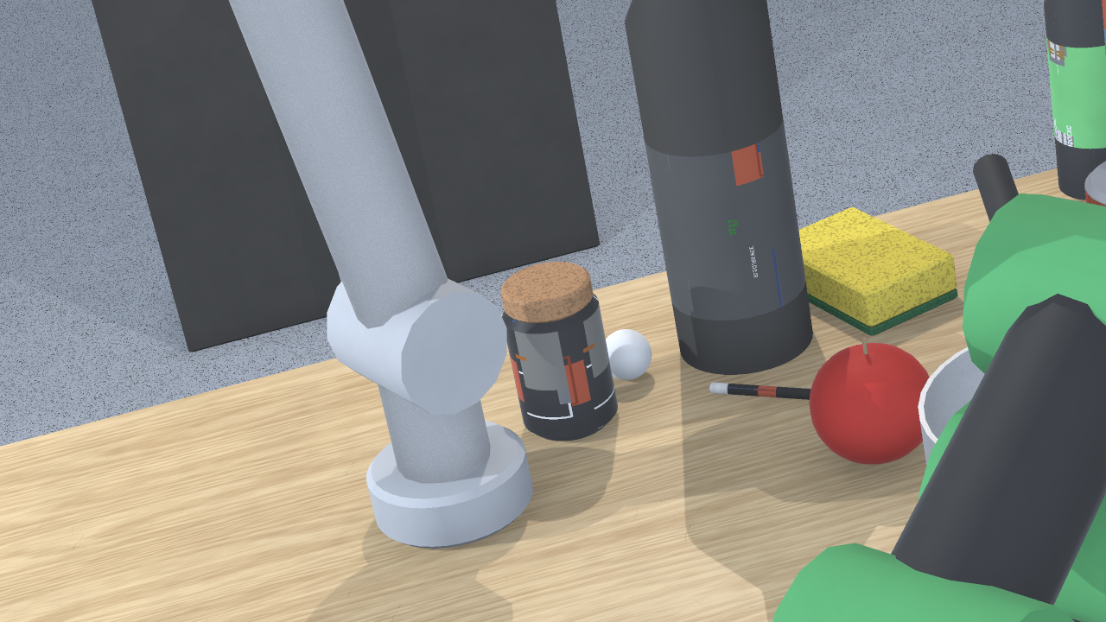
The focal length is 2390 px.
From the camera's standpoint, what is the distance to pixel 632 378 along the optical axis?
60.63 inches

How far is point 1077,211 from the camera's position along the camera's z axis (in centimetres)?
99.5

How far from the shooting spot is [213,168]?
3080 mm

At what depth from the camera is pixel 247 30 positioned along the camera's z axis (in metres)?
1.266

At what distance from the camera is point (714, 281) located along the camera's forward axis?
4.925ft

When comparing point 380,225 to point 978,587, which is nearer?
point 978,587

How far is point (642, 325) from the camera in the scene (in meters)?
1.612

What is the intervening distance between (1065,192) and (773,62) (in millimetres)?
313

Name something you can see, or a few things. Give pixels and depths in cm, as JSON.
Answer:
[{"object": "sponge", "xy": [873, 271], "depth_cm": 155.4}]

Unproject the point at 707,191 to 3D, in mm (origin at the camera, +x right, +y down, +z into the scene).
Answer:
(95, -74, 1471)

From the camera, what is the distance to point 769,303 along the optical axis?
151.0cm

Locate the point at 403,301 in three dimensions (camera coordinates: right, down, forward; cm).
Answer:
(-8.4, -0.5, 134.9)

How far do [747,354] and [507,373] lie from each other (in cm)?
16.7

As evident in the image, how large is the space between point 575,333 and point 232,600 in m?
0.261

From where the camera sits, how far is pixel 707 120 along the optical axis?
1448 millimetres

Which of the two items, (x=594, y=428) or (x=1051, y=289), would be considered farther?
(x=594, y=428)

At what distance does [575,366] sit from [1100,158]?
428 mm

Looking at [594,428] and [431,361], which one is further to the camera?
[594,428]
